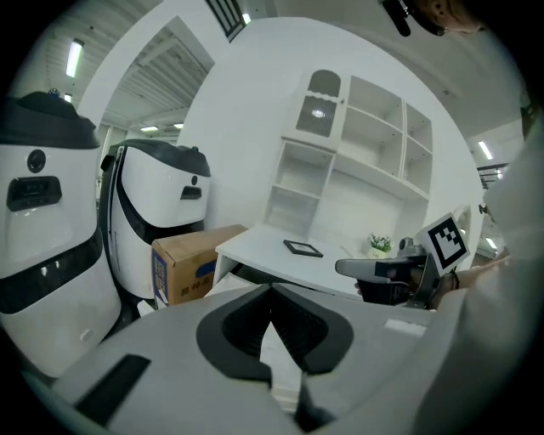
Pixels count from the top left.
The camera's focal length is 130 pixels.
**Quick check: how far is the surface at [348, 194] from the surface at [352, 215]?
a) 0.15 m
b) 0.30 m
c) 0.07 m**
a

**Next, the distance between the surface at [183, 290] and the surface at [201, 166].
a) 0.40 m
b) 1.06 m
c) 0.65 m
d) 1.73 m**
c

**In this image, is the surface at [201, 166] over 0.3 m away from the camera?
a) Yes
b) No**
a

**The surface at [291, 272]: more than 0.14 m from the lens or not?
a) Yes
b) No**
a

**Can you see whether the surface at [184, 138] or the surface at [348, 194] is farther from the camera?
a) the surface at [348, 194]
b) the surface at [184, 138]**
b

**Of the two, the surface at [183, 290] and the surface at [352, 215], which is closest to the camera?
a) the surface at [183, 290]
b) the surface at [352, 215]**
a

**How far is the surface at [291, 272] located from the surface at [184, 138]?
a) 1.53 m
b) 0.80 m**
a

